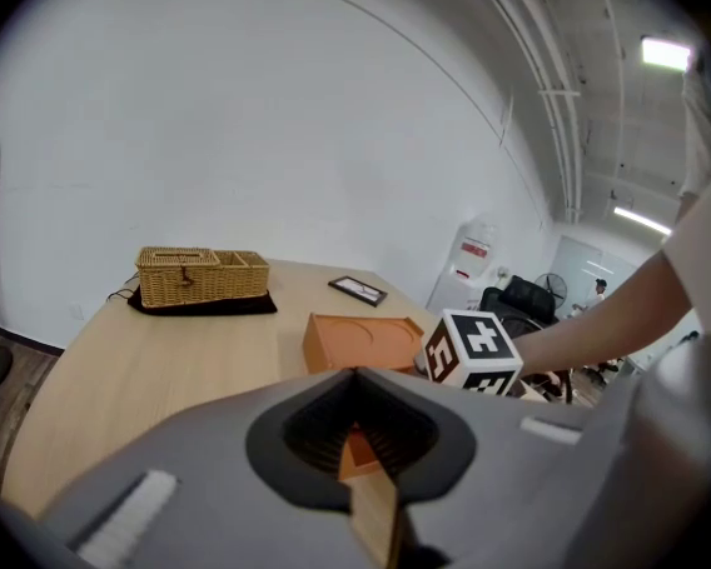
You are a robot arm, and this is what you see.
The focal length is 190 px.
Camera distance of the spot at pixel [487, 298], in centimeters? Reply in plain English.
Looking through the camera, the spot at pixel [487, 298] is about 100.4 cm away.
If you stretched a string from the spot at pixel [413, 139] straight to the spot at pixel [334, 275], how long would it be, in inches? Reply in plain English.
Between the spot at pixel [413, 139] and the spot at pixel [334, 275], the distance is 33.6 in.
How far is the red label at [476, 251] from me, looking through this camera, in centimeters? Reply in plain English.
The range from the camera to the red label at [476, 251] is 123.4 cm.
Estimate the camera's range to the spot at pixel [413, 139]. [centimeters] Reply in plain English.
The camera sees the spot at pixel [413, 139] at a depth of 84.9 cm.
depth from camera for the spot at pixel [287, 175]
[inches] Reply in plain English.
Seen from the camera, the spot at pixel [287, 175] lies at a depth of 26.6 in.
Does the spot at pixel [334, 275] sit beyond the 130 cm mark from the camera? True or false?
False
